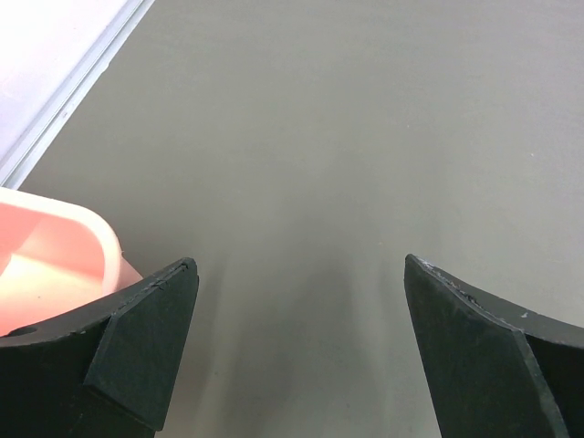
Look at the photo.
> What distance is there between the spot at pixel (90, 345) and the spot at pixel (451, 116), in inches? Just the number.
10.2
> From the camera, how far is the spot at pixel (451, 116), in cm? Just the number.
25.5
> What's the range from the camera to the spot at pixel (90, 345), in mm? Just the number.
75
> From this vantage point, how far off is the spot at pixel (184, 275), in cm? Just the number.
13.4
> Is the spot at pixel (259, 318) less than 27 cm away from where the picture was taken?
yes
